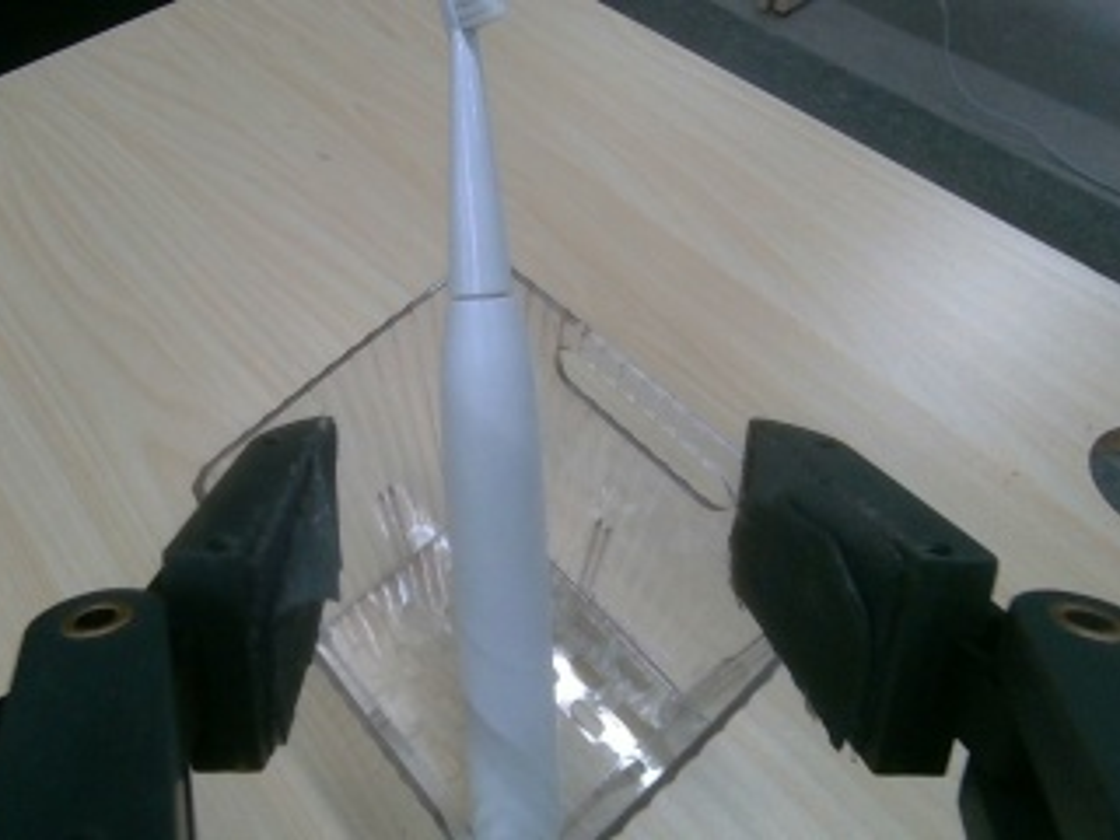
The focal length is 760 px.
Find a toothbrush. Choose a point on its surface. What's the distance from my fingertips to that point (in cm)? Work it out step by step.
Where the fingertips would meet: at (527, 464), depth: about 11.2 cm
Toothbrush: at (491, 428), depth: about 17.4 cm
Forward = object depth - fingertip depth = 17.4 - 11.2 = 6.2 cm
Right of the fingertips: about -0.3 cm
Down from the fingertips: about -0.4 cm
Straight-line distance = sqrt(forward^2 + right^2 + down^2) = sqrt(6.2^2 + (-0.3)^2 + (-0.4)^2) = 6.2 cm
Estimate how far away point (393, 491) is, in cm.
23.0
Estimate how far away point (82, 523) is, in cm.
28.1
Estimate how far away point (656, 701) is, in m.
0.240
